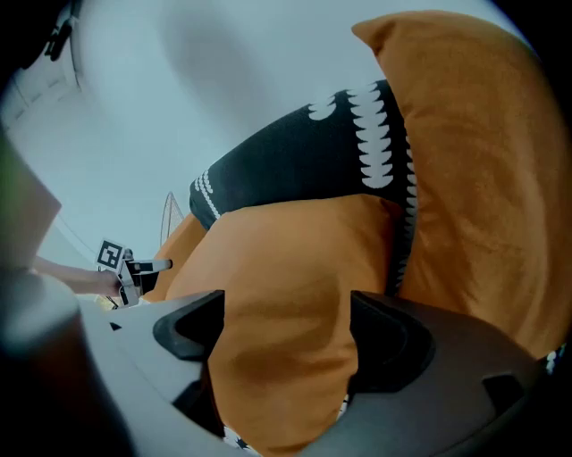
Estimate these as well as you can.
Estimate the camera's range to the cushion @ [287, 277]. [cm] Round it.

15

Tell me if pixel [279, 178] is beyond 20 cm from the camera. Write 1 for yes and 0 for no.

1

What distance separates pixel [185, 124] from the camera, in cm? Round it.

35

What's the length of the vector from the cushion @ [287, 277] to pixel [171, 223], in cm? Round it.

134

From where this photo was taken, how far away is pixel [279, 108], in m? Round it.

0.24

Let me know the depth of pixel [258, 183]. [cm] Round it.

32

